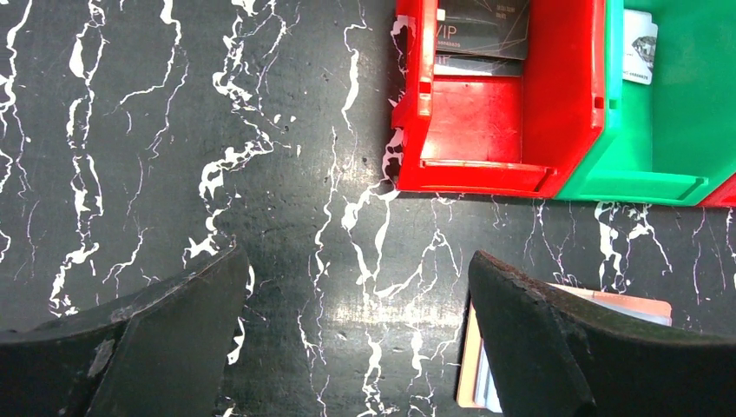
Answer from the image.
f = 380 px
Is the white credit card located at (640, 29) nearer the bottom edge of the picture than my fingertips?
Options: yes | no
no
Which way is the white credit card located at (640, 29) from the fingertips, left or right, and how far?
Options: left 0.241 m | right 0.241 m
right 0.241 m
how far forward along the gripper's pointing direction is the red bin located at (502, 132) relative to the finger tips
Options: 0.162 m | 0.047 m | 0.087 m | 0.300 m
0.162 m
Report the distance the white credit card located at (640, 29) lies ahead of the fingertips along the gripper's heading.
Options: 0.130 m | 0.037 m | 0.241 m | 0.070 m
0.241 m
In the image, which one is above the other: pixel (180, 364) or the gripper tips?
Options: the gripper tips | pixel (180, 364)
the gripper tips
